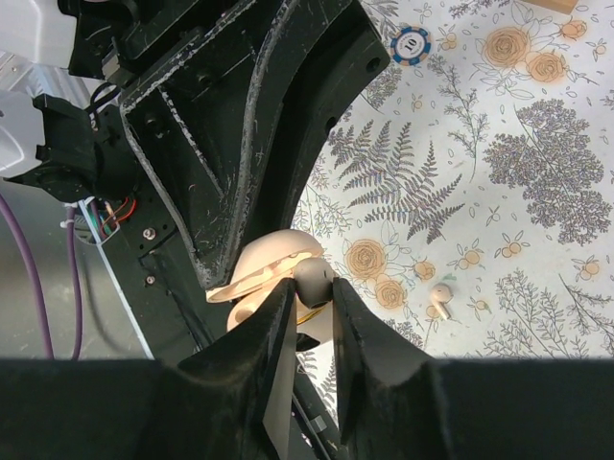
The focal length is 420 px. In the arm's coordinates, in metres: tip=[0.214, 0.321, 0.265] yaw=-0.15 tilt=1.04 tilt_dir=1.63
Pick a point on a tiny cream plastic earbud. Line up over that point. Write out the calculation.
Tiny cream plastic earbud: pixel (440, 291)
Spot straight below the gripper: (314, 285)
Offset right in the picture ≈ 0.027 m
Offset up in the picture ≈ -0.006 m
Picture right, in the arm's axes = (cos(yaw), sin(yaw)) = (cos(-0.15), sin(-0.15)) = (0.989, -0.149)
Picture up, in the arm's axes = (-sin(yaw), cos(yaw)) = (0.149, 0.989)
Move = offset right * picture right + offset up * picture up = 0.027 * (0.989, -0.149) + (-0.006) * (0.149, 0.989) = (0.026, -0.010) m
New position = tip + move = (0.214, 0.321) + (0.026, -0.010) = (0.240, 0.311) m
Distance to move = sqrt(0.026^2 + (-0.010)^2) = 0.028 m
Lined up to begin with (within 0.02 m)? 0.028 >= 0.02, so no
